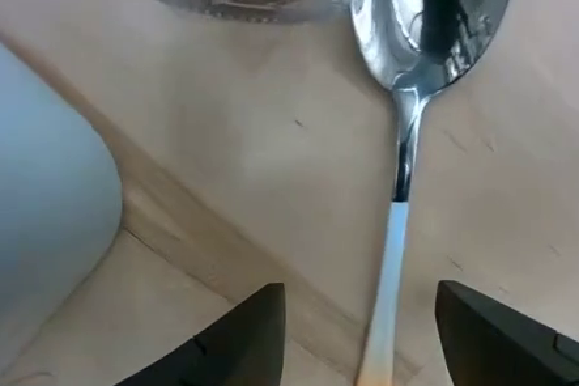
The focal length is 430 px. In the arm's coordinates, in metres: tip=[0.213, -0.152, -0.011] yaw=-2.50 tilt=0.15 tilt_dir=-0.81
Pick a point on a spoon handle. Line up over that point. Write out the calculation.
Spoon handle: pixel (379, 353)
Where the gripper would land: (371, 306)
Gap right in the picture ≈ 0.003 m
Gap up in the picture ≈ -0.013 m
Picture right, in the arm's axes = (cos(yaw), sin(yaw)) = (cos(-2.50), sin(-2.50)) = (-0.801, -0.598)
Picture up, in the arm's axes = (-sin(yaw), cos(yaw)) = (0.598, -0.801)
Move = gap right · picture right + gap up · picture up = 0.003 · (-0.801, -0.598) + (-0.013) · (0.598, -0.801) = (-0.010, 0.009) m
Target = tip + move = (0.213, -0.152) + (-0.010, 0.009) = (0.203, -0.143) m
Length of the move = √((-0.010)² + 0.009²) = 0.013 m
Lined up before moving (within 0.02 m)? 0.013 < 0.02, so yes
